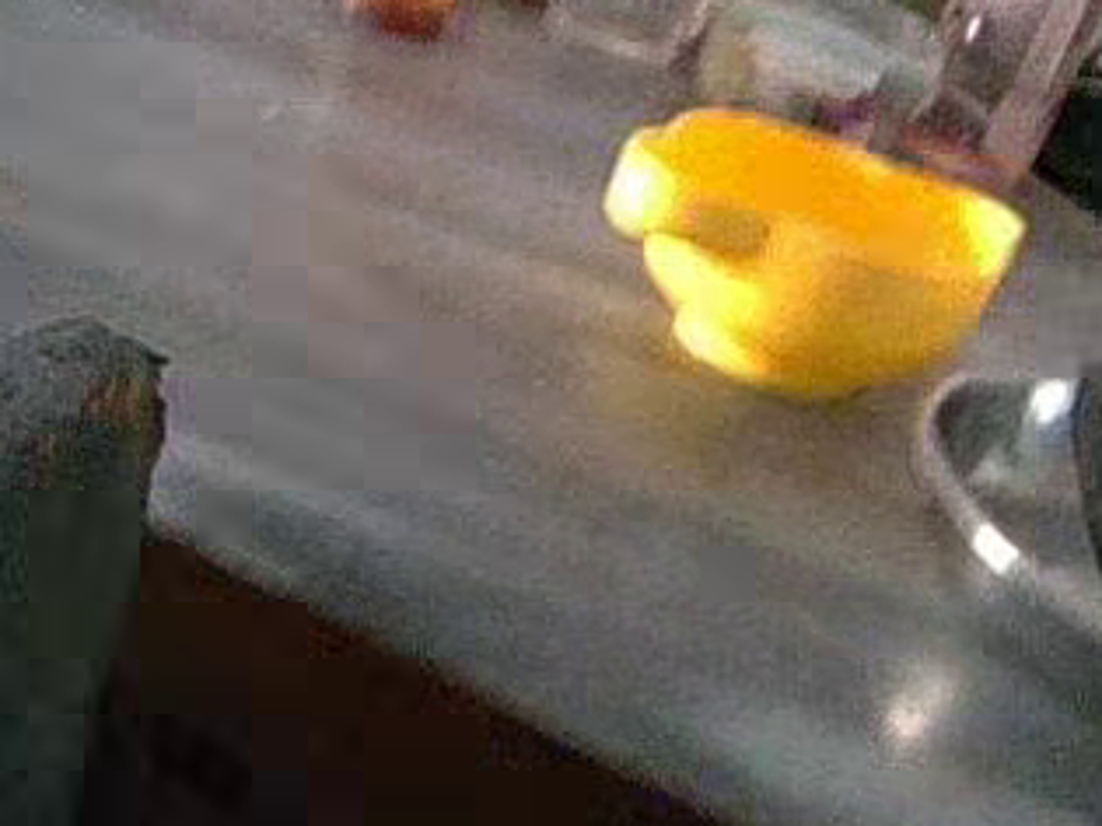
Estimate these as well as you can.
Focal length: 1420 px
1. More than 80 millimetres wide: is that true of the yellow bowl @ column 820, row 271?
yes
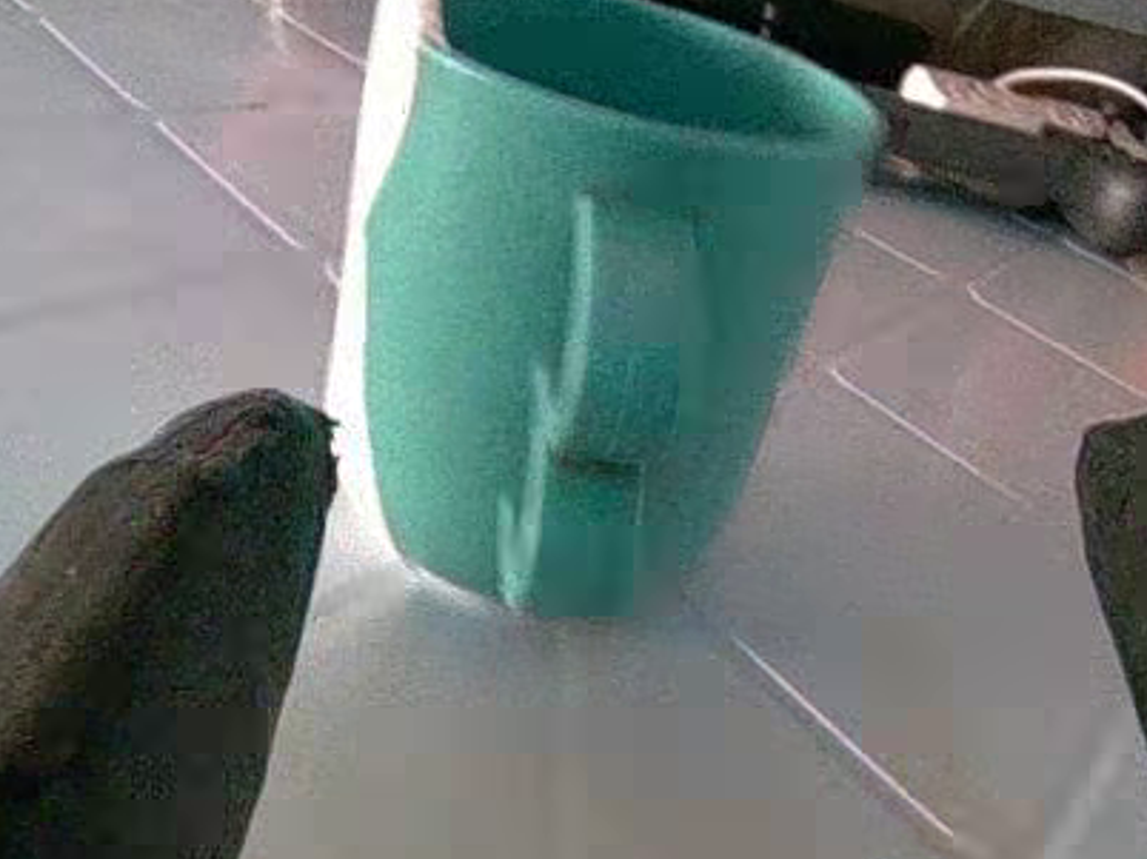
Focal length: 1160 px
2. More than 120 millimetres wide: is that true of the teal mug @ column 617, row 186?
no
